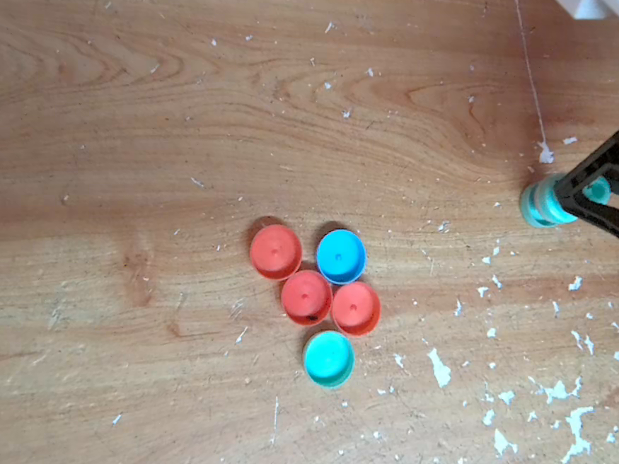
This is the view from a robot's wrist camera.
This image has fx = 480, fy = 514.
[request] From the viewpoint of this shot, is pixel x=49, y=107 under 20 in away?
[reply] yes
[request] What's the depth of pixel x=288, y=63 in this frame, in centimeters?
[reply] That's 26.1 cm.
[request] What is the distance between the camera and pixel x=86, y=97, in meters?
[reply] Roughly 0.237 m from the viewpoint.
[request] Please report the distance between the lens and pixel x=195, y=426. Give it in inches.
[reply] 9.1 in.
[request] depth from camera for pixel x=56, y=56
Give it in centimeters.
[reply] Around 23.6 cm.
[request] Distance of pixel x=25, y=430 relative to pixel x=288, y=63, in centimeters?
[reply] Roughly 21.0 cm.
